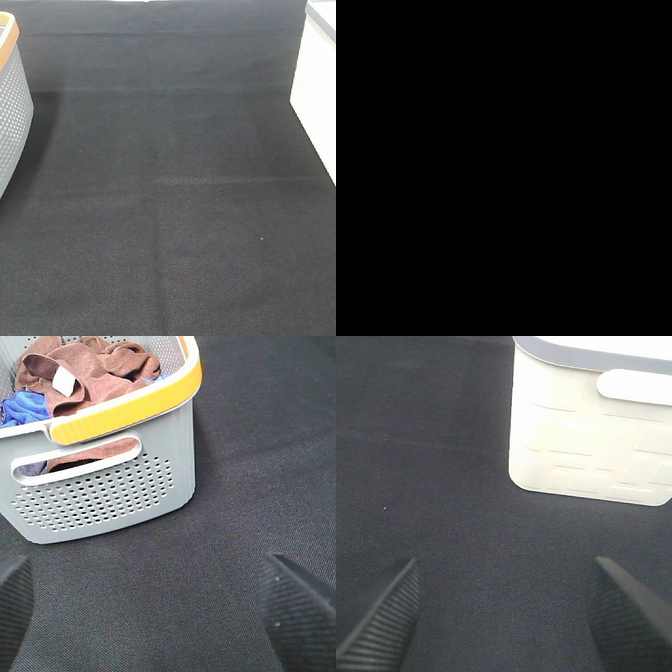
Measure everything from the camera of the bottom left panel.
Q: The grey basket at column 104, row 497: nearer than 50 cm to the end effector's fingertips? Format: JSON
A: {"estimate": true}
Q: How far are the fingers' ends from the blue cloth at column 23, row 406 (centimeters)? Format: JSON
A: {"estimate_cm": 43.3}
